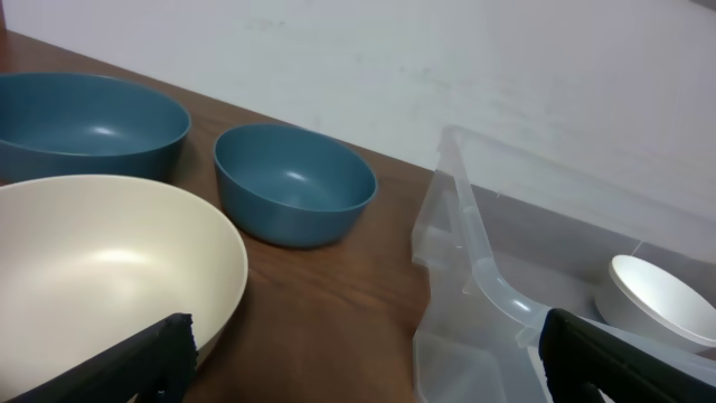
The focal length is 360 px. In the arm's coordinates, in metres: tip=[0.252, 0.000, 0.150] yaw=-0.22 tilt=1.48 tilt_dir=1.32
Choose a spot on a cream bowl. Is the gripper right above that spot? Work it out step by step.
Cream bowl: pixel (101, 258)
Spot straight below the gripper: below the image
Gap right in the image ~ -0.149 m
Gap up in the image ~ 0.143 m
Image right, in the arm's axes = (cos(yaw), sin(yaw)) = (cos(-0.22), sin(-0.22)) = (0.976, -0.218)
Image up, in the arm's axes = (-sin(yaw), cos(yaw)) = (0.218, 0.976)
Move = gap right * image right + gap up * image up = -0.149 * (0.976, -0.218) + 0.143 * (0.218, 0.976) = (-0.114, 0.172) m
New position = tip + move = (0.252, 0.000) + (-0.114, 0.172) = (0.138, 0.172) m
Length of the move = sqrt((-0.114)**2 + 0.172**2) = 0.206 m
Lined up (within 0.02 m)? 0.206 >= 0.02, so no
